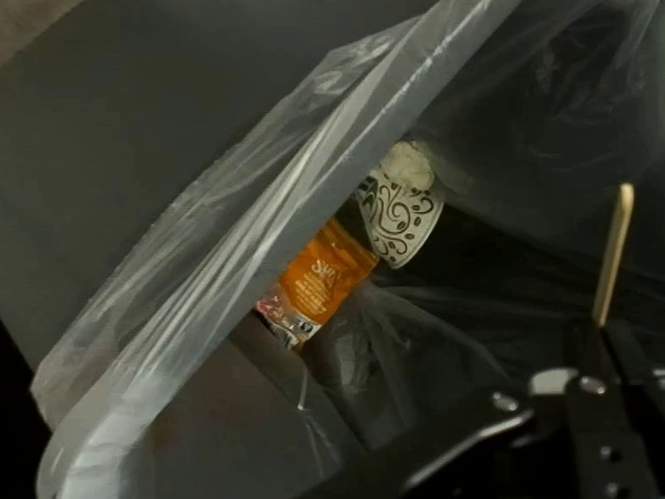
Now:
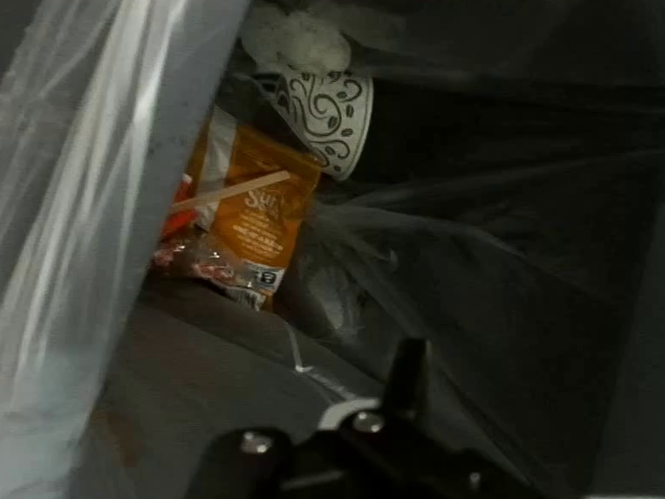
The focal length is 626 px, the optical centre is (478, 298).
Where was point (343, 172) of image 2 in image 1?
[397, 263]
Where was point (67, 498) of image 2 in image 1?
[125, 458]
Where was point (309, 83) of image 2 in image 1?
[394, 192]
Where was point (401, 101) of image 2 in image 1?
[460, 224]
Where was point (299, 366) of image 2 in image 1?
[300, 406]
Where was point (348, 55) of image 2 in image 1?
[431, 181]
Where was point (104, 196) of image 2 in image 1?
[218, 294]
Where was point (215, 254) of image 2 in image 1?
[275, 297]
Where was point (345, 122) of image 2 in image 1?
[410, 228]
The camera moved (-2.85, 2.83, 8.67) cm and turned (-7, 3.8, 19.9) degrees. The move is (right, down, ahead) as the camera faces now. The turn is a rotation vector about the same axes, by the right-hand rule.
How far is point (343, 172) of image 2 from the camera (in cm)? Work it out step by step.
In image 1: (397, 263)
Lens distortion: small
With the camera's turn undone = (397, 263) rotated by (7, -3.8, -19.9) degrees = (333, 224)
Disparity in y = 224 - 172 = 52 px
Pixels from centre = 224 - 298 = -74 px
Depth = (focal length * move down - pixels from centre * move ahead) / disparity = (626 * 2.83 - (-74) * 8.67) / 52 = (1771.58 - (-641.58)) / 52 = 2413.16 / 52 = 46.4 cm
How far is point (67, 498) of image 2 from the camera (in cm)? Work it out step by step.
In image 1: (125, 458)
Lens distortion: small
With the camera's turn undone = (125, 458) rotated by (7, -3.8, -19.9) degrees = (146, 501)
Disparity in x = 146 - 67 = 79 px
Pixels from centre = 146 - 478 = -332 px
Depth = (focal length * move right - pixels from centre * move ahead) / disparity = (626 * (-2.85) - (-332) * 8.67) / 79 = (-1784.1 - (-2878.44)) / 79 = 1094.34 / 79 = 13.9 cm
